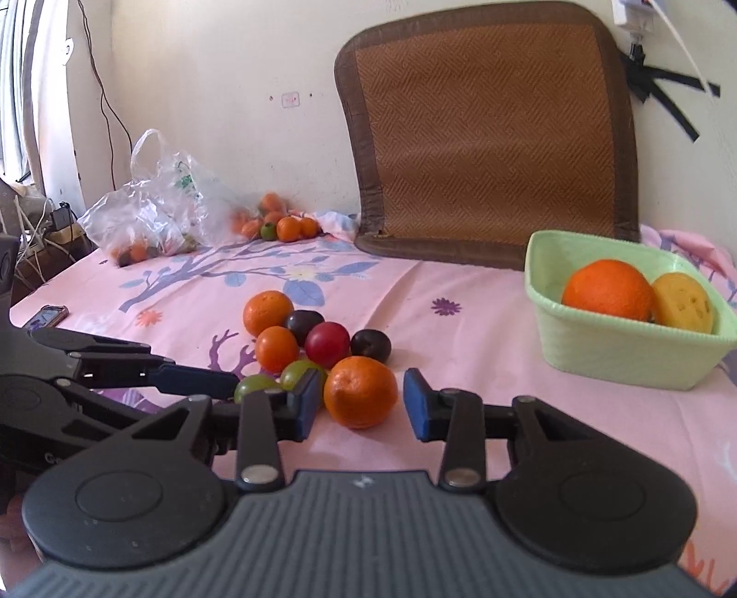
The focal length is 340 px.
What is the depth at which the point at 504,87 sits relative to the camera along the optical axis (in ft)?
1.074

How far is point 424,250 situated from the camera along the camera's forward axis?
0.391 metres

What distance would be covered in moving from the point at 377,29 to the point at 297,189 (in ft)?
0.943

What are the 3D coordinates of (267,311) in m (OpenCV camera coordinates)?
(-0.069, 0.011, 0.246)

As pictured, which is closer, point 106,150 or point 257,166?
point 257,166

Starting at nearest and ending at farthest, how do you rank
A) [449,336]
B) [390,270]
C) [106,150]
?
[449,336], [390,270], [106,150]

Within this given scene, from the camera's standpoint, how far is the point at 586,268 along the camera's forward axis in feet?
0.622

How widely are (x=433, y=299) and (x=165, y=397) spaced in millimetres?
225

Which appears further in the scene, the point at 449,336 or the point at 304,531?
the point at 449,336

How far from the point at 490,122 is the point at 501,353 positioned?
294 mm

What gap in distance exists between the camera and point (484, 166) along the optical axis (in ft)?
1.258

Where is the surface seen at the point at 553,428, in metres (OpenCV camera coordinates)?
(0.049, 0.034, 0.073)

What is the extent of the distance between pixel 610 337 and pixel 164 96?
0.814m

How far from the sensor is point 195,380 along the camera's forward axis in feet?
0.586

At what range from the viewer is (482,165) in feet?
1.260

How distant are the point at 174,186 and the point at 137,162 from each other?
0.276 feet

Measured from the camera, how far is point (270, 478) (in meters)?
0.055

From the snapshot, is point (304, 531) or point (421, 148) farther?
point (421, 148)

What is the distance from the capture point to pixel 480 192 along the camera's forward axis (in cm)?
40.4

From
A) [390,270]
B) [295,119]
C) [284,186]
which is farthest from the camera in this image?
[284,186]

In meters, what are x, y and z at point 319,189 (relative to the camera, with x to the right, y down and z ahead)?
(-0.067, -0.169, 0.524)

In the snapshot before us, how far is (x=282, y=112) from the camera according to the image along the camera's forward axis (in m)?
0.480

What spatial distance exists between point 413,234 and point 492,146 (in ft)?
0.522
